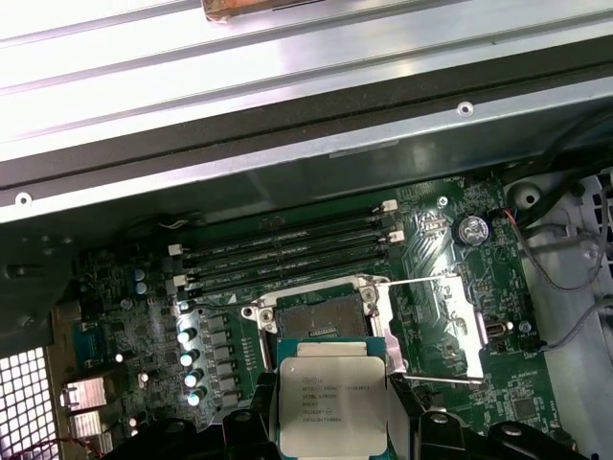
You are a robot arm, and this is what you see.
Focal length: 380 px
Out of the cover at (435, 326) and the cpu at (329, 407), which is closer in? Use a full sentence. Looking at the cover at (435, 326) and the cpu at (329, 407), what sits nearer the lens is the cpu.
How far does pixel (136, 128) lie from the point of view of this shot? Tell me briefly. The distance from the camera to pixel (136, 128) is 291 millimetres.
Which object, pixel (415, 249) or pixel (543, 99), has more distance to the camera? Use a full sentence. Of pixel (415, 249) and pixel (543, 99), the more remote from the camera is pixel (415, 249).
